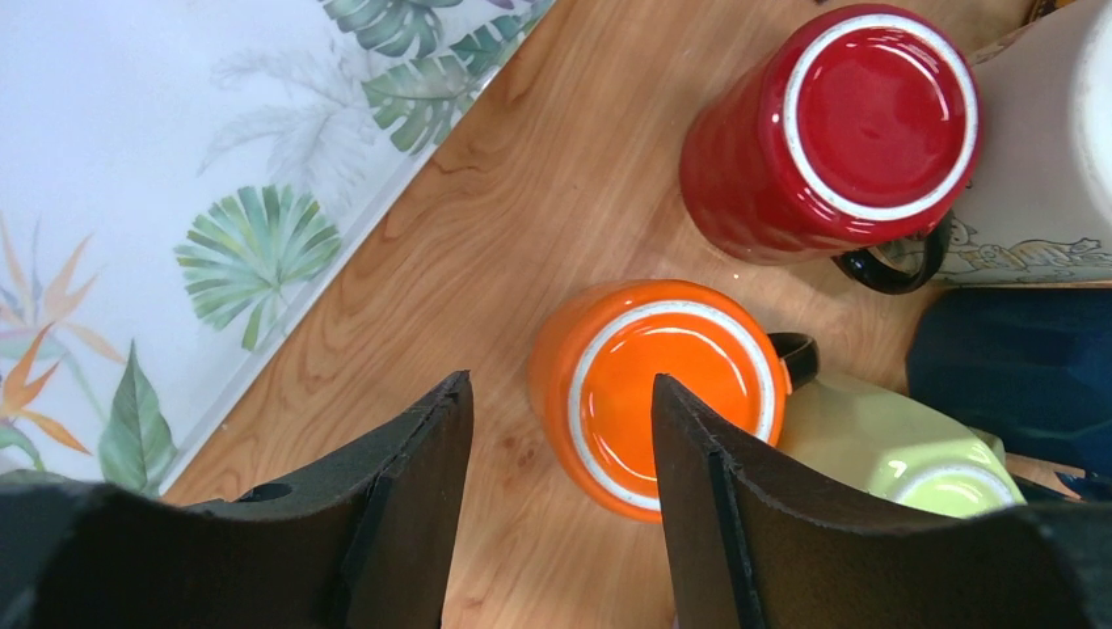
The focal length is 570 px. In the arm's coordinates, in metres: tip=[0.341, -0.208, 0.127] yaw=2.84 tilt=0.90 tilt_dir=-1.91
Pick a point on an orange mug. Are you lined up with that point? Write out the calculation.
Orange mug: at (635, 330)
Where the gripper would land, going straight down: (555, 375)
Offset right in the image ≈ 0.026 m
Offset up in the image ≈ 0.014 m
Image right, in the arm's axes = (cos(yaw), sin(yaw)) = (cos(2.84), sin(2.84)) = (-0.955, 0.297)
Image up, in the arm's axes = (-sin(yaw), cos(yaw)) = (-0.297, -0.955)
Move = offset right × image right + offset up × image up = 0.026 × (-0.955, 0.297) + 0.014 × (-0.297, -0.955) = (-0.029, -0.006) m
New position = tip + move = (0.341, -0.208) + (-0.029, -0.006) = (0.312, -0.214) m
Distance to move = √((-0.029)² + (-0.006)²) = 0.030 m
Lined up (within 0.02 m)? 0.030 ≥ 0.02, so no
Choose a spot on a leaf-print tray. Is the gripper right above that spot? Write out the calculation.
Leaf-print tray: at (226, 127)
Where the gripper would land, going straight down: (555, 375)
Offset right in the image ≈ -0.141 m
Offset up in the image ≈ 0.100 m
Image right, in the arm's axes = (cos(yaw), sin(yaw)) = (cos(2.84), sin(2.84)) = (-0.955, 0.297)
Image up, in the arm's axes = (-sin(yaw), cos(yaw)) = (-0.297, -0.955)
Move = offset right × image right + offset up × image up = -0.141 × (-0.955, 0.297) + 0.100 × (-0.297, -0.955) = (0.105, -0.137) m
New position = tip + move = (0.341, -0.208) + (0.105, -0.137) = (0.446, -0.345) m
Distance to move = √(0.105² + (-0.137)²) = 0.173 m
Lined up (within 0.02 m)? 0.173 ≥ 0.02, so no
